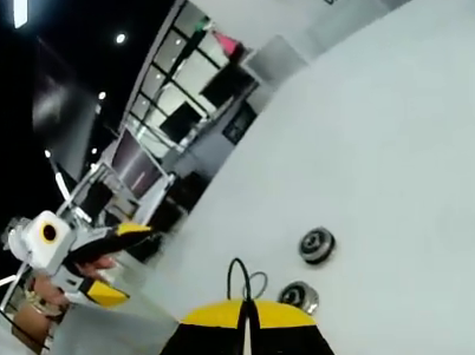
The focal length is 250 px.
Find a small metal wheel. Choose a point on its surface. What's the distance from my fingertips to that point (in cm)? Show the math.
Where the fingertips would meet: at (254, 291), depth ~ 12.5 cm
Small metal wheel: at (317, 244), depth ~ 25.3 cm
Ahead = object depth - fingertip depth = 25.3 - 12.5 = 12.8 cm
Right of the fingertips ~ 7.1 cm
Down from the fingertips ~ 1.0 cm
Straight-line distance = sqrt(ahead**2 + right**2 + down**2) = sqrt(12.8**2 + 7.1**2 + 1.0**2) = 14.7 cm
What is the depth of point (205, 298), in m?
0.372
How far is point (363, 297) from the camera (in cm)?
18.7
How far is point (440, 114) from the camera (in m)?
0.248
